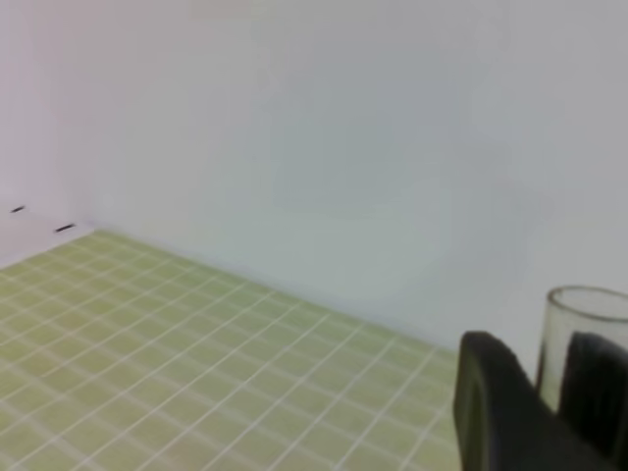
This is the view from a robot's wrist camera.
point [554, 249] observed depth	59.4 cm.
point [355, 271] depth from viewpoint	74.2 cm.
measured distance point [276, 354] to point [357, 77]	32.2 cm.
point [582, 223] observed depth	57.1 cm.
camera depth of point [357, 77]	64.6 cm.
point [276, 354] distance from viewpoint	68.6 cm.
sensor-to-point [334, 378] distance	64.8 cm.
depth at point [57, 41]	90.1 cm.
